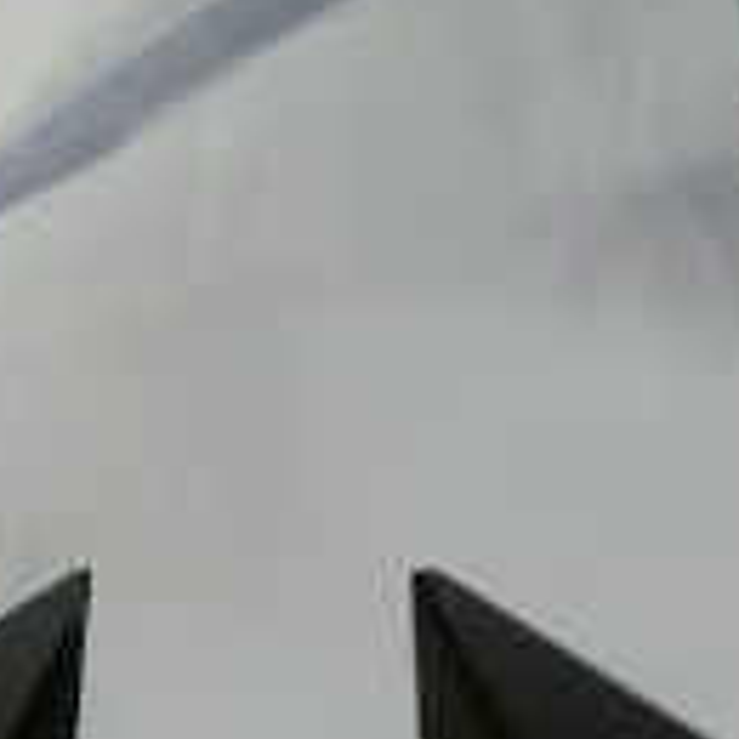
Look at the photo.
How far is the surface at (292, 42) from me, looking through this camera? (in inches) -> 10.3in
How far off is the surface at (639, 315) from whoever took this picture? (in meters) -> 0.227m
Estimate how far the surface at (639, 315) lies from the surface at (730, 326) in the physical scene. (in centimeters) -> 1.6cm
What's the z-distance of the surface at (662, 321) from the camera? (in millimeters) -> 224mm
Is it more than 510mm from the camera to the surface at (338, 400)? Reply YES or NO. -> NO
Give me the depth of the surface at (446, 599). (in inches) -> 7.2in
